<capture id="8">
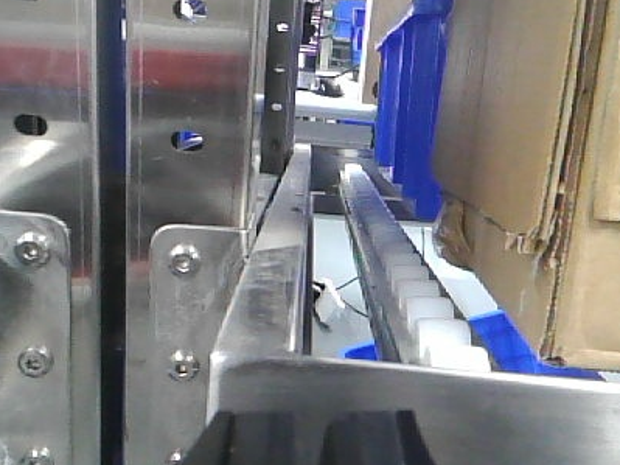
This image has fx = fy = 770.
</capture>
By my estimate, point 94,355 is 31cm from the camera.
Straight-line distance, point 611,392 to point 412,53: 58cm.
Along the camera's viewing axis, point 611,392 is 16cm out.
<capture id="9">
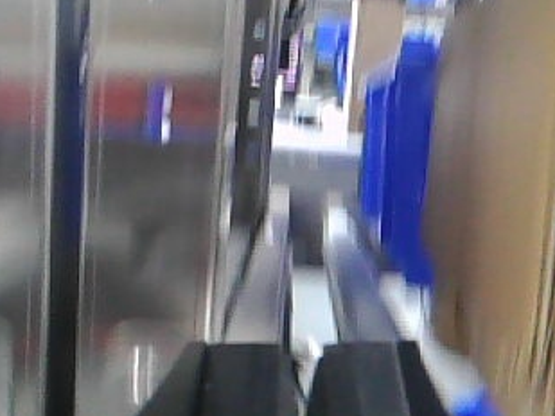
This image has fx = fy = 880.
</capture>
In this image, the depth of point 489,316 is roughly 35cm.
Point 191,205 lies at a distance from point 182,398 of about 19cm.
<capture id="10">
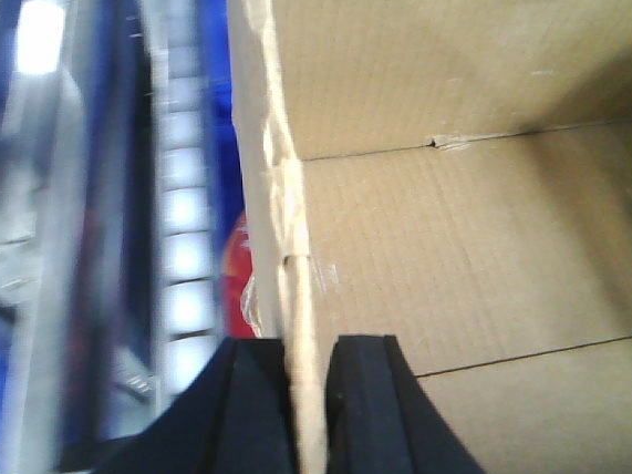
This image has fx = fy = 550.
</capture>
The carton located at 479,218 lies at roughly 35cm from the camera.
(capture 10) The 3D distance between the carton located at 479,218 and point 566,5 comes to 13cm.
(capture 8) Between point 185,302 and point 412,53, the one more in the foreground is point 185,302.
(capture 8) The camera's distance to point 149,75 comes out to 27cm.
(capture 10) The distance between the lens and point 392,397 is 9cm.
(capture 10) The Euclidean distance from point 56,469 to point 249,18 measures 28cm.
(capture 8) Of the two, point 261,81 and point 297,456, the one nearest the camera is point 297,456.
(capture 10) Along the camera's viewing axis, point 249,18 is 13cm out.
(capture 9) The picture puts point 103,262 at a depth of 29cm.
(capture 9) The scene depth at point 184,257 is 29cm.
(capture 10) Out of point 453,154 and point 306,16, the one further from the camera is point 453,154.
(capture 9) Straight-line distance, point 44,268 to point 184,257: 5cm.
